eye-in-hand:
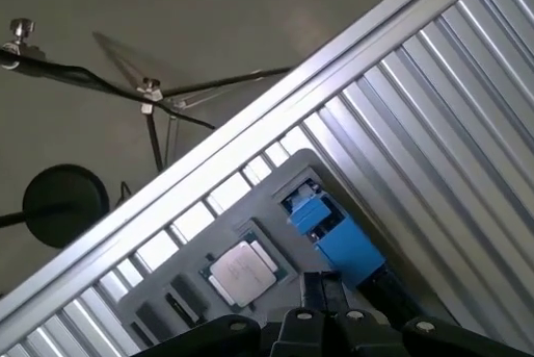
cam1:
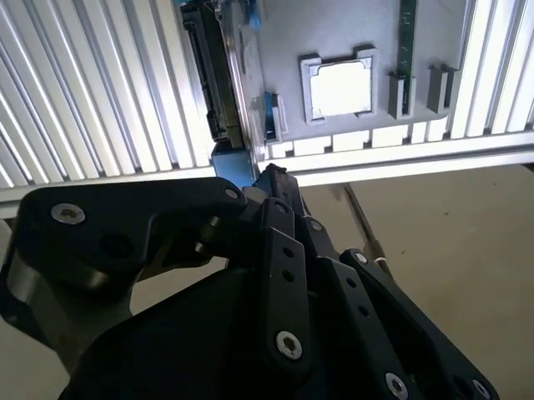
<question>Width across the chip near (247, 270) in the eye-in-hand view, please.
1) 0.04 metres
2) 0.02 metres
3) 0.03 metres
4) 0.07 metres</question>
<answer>1</answer>
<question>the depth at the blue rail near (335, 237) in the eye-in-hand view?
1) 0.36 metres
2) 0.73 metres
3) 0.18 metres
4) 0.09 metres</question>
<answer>3</answer>
